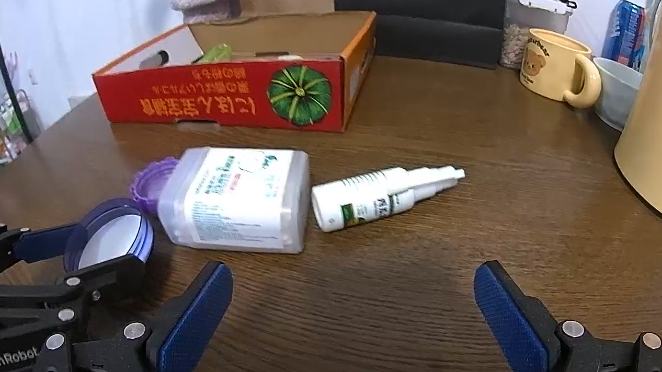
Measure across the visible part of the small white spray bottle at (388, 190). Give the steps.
Real size ≈ 2.8 cm
Edges: (383, 169), (394, 214)
Size in the image = √((394 - 383)² + (214 - 169)²) = 46 px
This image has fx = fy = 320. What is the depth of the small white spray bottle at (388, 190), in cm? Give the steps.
Distance from the camera = focal length × real size / size in the image = 320 × 2.8 / 46 = 19.5 cm
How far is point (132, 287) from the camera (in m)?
0.129
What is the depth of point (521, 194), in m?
0.218
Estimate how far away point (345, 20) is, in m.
0.417
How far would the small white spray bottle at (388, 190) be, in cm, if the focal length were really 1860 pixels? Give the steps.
Distance from the camera = focal length × real size / size in the image = 1860 × 2.8 / 46 = 113.2 cm
